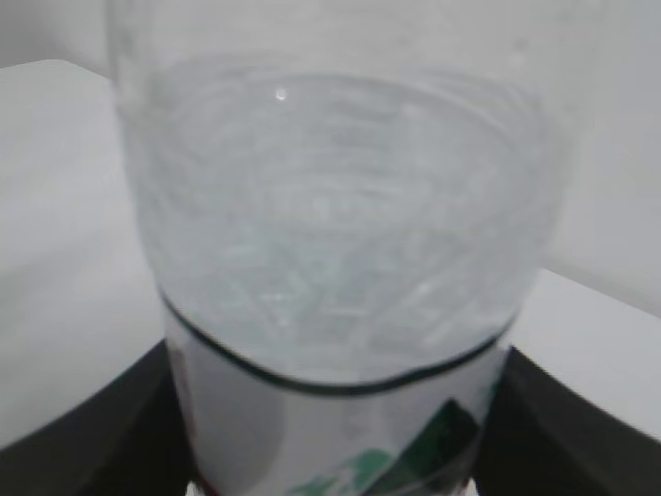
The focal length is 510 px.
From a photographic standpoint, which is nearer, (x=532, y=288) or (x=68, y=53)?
(x=532, y=288)

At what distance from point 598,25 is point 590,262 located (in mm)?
188

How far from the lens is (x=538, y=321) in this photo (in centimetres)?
38.4

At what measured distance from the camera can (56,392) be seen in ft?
0.982

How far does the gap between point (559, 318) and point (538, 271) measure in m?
0.048

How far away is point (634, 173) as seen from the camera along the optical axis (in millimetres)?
377

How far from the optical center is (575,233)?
0.423m

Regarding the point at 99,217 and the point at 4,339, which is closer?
the point at 4,339

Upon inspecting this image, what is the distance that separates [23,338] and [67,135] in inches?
12.20

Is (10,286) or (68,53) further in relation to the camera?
(68,53)

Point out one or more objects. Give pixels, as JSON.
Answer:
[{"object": "bottle", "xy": [341, 238]}]

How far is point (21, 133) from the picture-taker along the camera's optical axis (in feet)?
1.856

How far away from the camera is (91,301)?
1.192 feet

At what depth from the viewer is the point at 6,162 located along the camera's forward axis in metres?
0.514

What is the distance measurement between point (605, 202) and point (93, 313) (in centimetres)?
39.0

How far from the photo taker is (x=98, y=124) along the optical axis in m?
0.598

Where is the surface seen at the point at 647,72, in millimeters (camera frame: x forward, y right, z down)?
(346, 213, -106)

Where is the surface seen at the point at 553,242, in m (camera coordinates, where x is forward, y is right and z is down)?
(0.439, 0.189, 0.011)
